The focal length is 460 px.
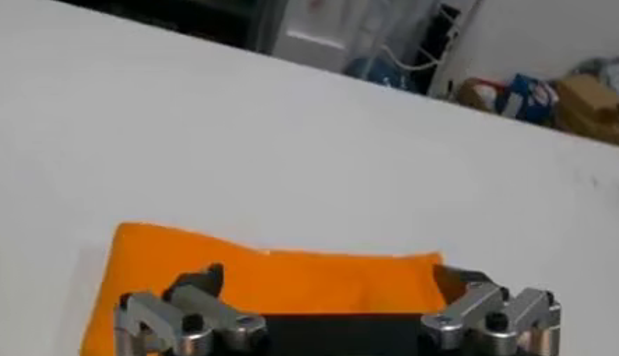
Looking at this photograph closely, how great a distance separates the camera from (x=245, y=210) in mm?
388

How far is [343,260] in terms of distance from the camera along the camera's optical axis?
37.4 cm

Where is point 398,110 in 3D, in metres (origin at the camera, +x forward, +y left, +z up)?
(0.650, -0.127, 0.095)

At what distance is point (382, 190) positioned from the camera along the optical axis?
0.48 m

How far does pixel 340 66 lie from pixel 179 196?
151.9 cm

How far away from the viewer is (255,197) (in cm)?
40.4

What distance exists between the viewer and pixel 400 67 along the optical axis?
6.384ft

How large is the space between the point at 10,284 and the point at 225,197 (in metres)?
0.17

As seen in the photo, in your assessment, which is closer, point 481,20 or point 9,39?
point 9,39

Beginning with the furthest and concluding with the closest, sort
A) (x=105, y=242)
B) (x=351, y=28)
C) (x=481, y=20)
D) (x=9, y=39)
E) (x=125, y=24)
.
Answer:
(x=481, y=20) > (x=351, y=28) > (x=125, y=24) > (x=9, y=39) > (x=105, y=242)

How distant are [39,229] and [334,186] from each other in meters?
0.26

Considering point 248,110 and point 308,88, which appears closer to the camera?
point 248,110

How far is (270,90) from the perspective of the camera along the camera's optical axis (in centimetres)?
56.5

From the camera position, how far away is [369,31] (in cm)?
179.7

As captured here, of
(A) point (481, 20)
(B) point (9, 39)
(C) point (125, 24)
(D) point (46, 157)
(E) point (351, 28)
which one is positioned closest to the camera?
(D) point (46, 157)

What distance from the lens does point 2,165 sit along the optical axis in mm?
335

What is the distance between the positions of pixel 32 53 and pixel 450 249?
0.46 meters

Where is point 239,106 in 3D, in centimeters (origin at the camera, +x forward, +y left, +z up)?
(51.1, 7.8, 8.0)

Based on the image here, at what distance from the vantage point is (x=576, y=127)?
2218mm

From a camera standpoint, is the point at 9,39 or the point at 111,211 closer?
the point at 111,211

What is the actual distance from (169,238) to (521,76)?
242.8 centimetres

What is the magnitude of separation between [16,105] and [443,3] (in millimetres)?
1989

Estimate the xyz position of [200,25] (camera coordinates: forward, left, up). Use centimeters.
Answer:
(190.9, 45.9, 64.1)
